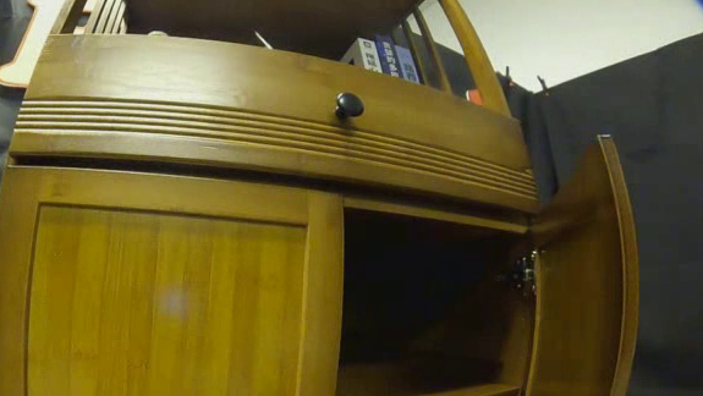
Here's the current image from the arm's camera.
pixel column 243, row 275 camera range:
0.271 metres
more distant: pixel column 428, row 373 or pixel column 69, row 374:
Pixel column 428, row 373
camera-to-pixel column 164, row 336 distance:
0.230 metres
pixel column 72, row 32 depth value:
0.308 metres
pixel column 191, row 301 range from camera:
0.246 metres
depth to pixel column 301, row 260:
0.297 metres
